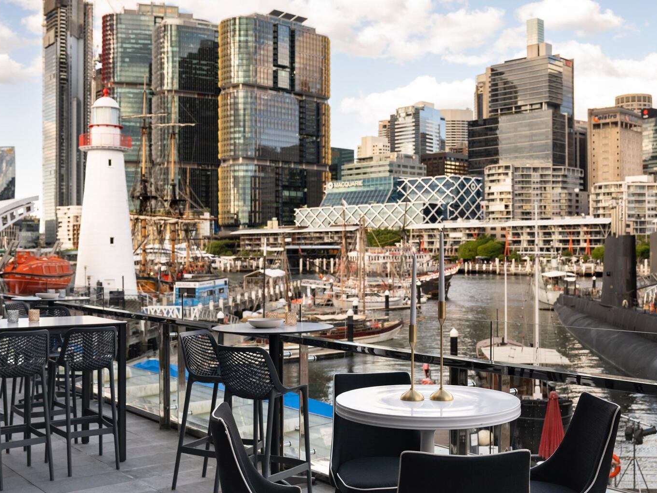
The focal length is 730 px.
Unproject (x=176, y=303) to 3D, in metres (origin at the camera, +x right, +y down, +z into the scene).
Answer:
(-6.67, 2.49, 32.57)

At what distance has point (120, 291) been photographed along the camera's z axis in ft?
66.4

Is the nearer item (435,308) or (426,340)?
(426,340)

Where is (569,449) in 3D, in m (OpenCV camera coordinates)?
(1.11, 0.94, 3.32)

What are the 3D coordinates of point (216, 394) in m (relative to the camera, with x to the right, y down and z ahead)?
(-0.90, 1.19, 5.93)

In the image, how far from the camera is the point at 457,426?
9.48ft

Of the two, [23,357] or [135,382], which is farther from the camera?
[135,382]

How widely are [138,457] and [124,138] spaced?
16.5 m

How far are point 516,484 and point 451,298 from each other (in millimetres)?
67443

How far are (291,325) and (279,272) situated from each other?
59.1 m

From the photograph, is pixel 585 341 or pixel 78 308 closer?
pixel 78 308

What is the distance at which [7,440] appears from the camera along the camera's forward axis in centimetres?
656

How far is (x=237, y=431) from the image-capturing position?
2962 mm

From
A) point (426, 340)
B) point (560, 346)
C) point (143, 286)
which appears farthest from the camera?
point (143, 286)

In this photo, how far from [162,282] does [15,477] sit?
55.2 m

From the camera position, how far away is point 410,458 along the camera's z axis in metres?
2.41

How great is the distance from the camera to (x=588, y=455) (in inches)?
124

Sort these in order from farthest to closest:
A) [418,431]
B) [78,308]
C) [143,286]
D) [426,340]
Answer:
[143,286]
[426,340]
[78,308]
[418,431]

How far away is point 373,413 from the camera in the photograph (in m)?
3.01

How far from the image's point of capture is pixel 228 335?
661cm

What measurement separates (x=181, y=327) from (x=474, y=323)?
266cm

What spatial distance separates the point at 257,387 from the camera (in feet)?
15.5

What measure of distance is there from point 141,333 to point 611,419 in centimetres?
551
